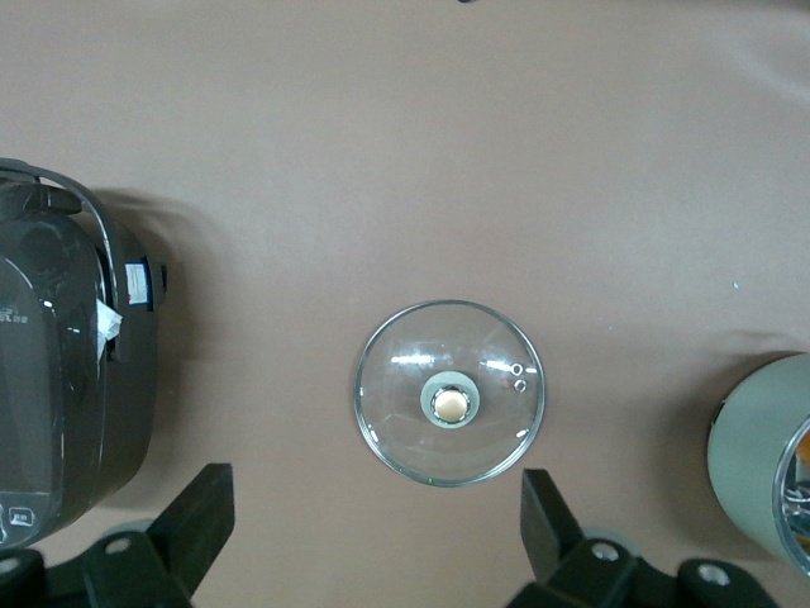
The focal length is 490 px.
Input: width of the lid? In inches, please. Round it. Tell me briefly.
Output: Maybe 9 in.
